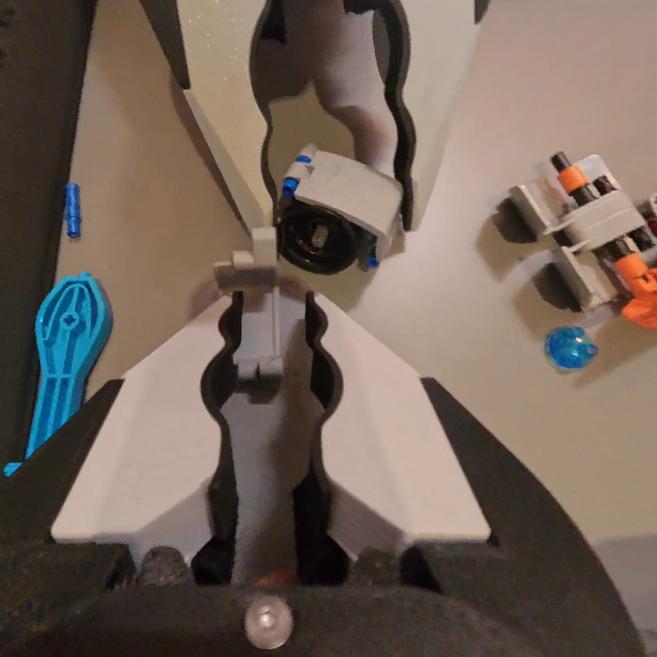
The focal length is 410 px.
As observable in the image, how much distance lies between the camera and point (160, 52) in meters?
0.188

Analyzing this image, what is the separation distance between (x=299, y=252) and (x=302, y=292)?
0.70 inches

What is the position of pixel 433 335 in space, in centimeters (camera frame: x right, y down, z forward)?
(3.8, 0.3, 16.7)

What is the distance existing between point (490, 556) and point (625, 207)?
6.15 inches

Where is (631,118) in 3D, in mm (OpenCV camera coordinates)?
(126, -89, 199)

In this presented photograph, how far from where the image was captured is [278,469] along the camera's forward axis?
149mm

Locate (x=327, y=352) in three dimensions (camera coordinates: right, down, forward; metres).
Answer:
(-0.001, 0.006, 0.103)

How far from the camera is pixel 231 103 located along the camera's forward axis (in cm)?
12.3

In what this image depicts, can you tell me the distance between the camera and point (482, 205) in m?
0.183

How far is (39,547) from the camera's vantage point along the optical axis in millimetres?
54

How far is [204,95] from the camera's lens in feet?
0.396

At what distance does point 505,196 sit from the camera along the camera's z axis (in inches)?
7.27

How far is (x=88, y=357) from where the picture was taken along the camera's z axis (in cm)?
14.3

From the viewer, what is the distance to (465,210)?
182 millimetres

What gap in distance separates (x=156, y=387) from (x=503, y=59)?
21.1 centimetres
